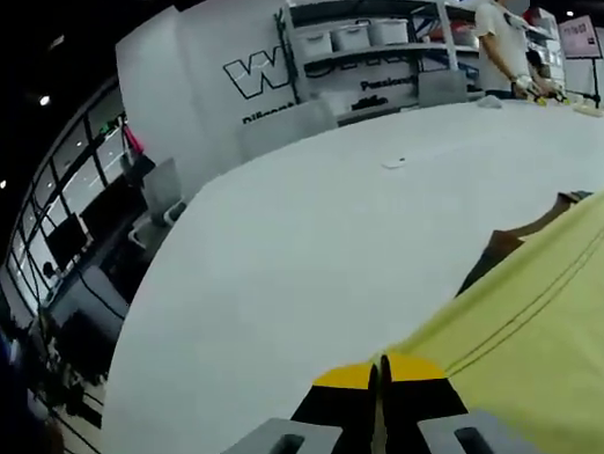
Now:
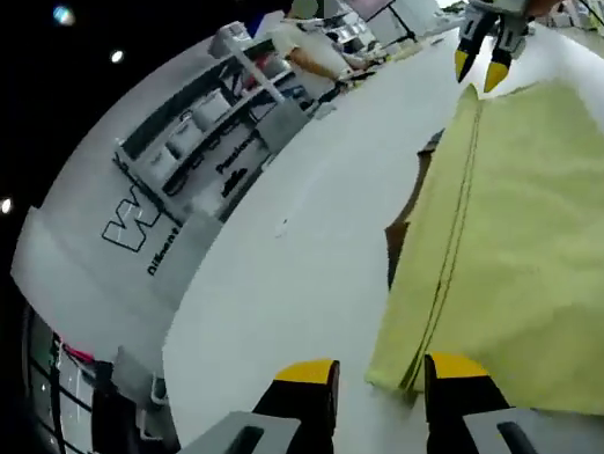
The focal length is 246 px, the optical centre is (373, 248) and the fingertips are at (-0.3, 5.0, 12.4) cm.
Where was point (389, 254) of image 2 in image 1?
[483, 254]
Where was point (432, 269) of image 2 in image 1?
[512, 304]
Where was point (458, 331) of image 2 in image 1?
[499, 382]
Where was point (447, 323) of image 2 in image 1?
[492, 364]
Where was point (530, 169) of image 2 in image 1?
out of view
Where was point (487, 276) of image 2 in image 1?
[559, 348]
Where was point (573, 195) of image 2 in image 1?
out of view
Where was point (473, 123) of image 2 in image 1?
out of view
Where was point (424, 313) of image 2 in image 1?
[477, 337]
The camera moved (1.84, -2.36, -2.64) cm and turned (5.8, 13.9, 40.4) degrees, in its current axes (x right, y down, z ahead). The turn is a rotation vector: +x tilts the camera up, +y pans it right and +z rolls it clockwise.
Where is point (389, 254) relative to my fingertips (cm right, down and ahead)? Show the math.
Same point in image 1: (483, 254)
Lens distortion: too large to triangulate
Estimated depth ≈ 20.9 cm
Right of the camera = (x - centre x) * depth / focal length = (389 - 373) * 20.9 / 246 = 1.4 cm
Down from the camera = (y - centre y) * depth / focal length = (254 - 248) * 20.9 / 246 = 0.5 cm
From the fingertips = (right, down, depth) - fingertips = (1.4, 0.5, 20.9) - (-0.3, 5.0, 12.4) = (1.7, -4.5, 8.5) cm
Would closing now pinch that exact spot? no
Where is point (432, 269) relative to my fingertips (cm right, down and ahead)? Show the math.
Same point in image 1: (512, 304)
Lens distortion: too large to triangulate
Estimated depth ≈ 16.8 cm
Right of the camera = (x - centre x) * depth / focal length = (432 - 373) * 16.8 / 246 = 4.0 cm
Down from the camera = (y - centre y) * depth / focal length = (269 - 248) * 16.8 / 246 = 1.4 cm
From the fingertips = (right, down, depth) - fingertips = (4.0, 1.4, 16.8) - (-0.3, 5.0, 12.4) = (4.3, -3.6, 4.4) cm
Would closing now pinch that exact spot? no
